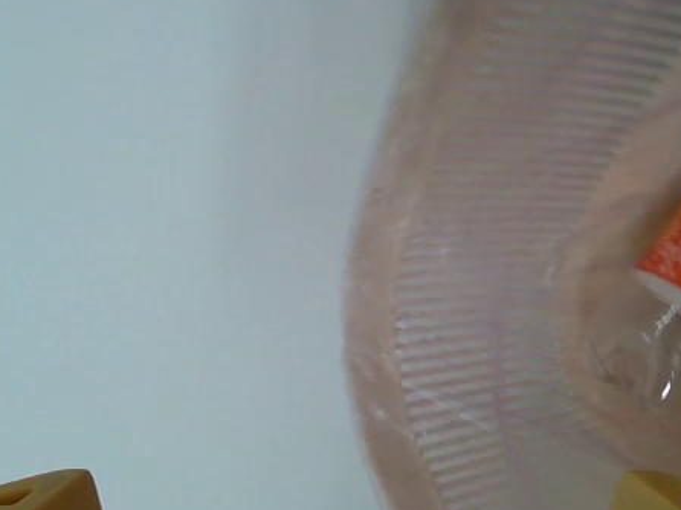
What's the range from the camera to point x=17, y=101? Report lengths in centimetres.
About 31.7 centimetres.
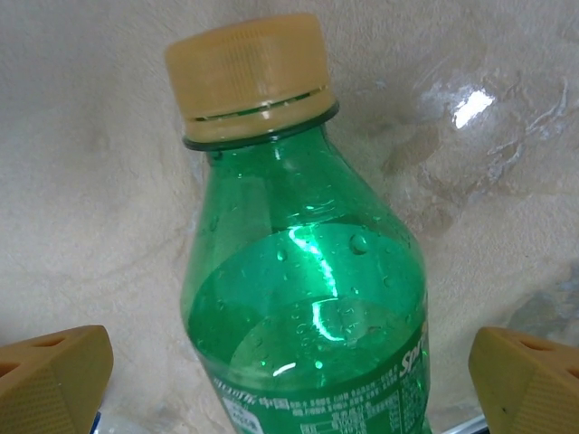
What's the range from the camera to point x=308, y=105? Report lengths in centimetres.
About 7.6 centimetres.
